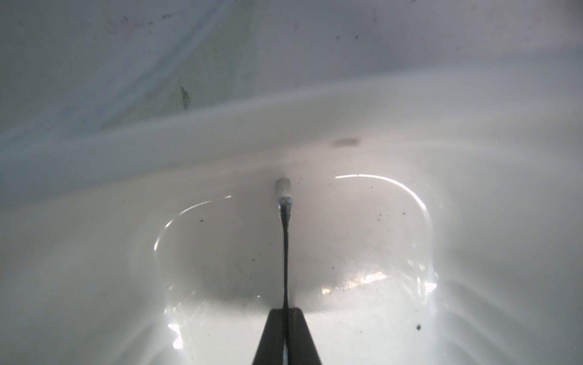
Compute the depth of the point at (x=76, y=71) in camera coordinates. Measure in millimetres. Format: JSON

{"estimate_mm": 81}

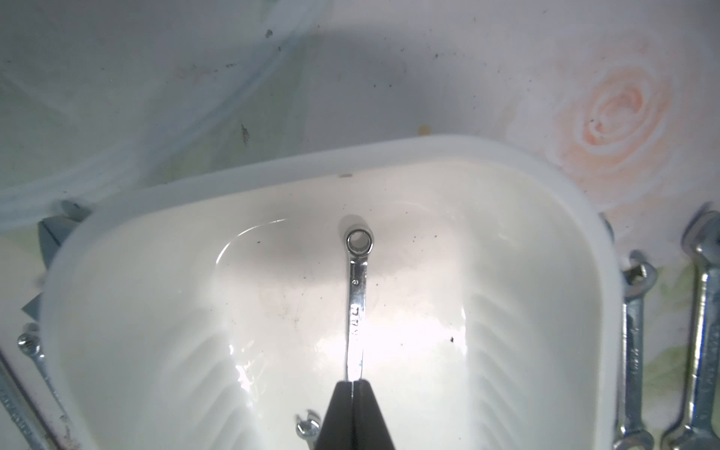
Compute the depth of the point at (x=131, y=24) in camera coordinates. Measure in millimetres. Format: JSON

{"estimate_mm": 110}

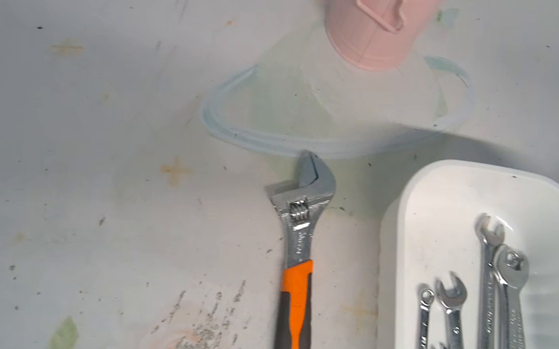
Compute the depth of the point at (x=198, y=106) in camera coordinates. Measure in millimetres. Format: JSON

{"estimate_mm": 302}

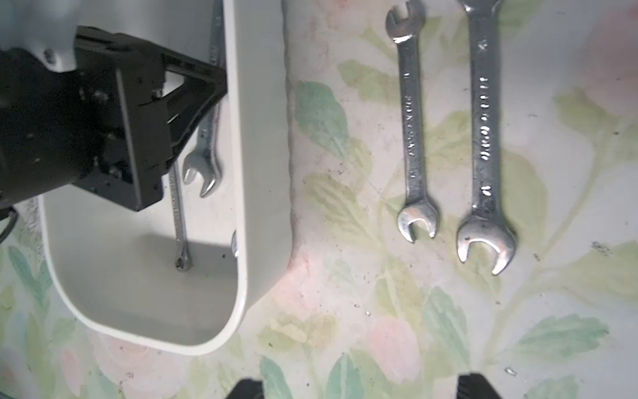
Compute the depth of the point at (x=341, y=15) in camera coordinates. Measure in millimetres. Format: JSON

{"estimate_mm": 223}

